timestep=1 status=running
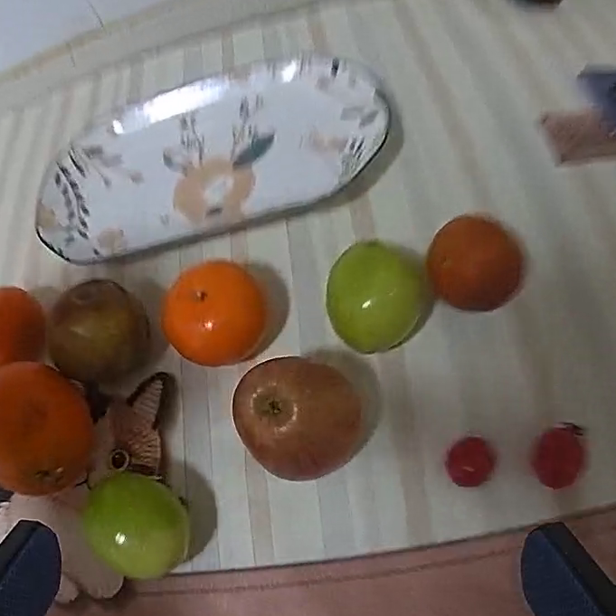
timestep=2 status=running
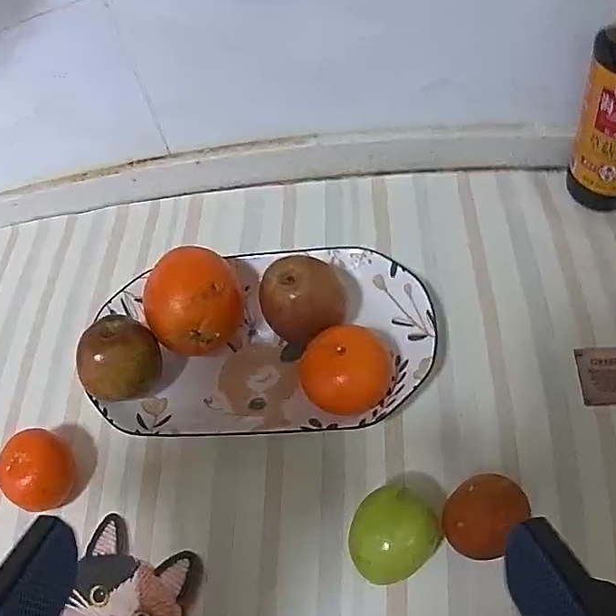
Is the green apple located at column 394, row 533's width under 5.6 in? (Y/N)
Y.
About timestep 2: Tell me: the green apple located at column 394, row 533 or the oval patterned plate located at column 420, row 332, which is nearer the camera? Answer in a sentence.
Between the green apple located at column 394, row 533 and the oval patterned plate located at column 420, row 332, the lens is nearest to the green apple.
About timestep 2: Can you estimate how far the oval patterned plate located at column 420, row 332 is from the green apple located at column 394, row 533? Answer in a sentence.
The 3D distance between the green apple located at column 394, row 533 and the oval patterned plate located at column 420, row 332 comes to 6.1 in.
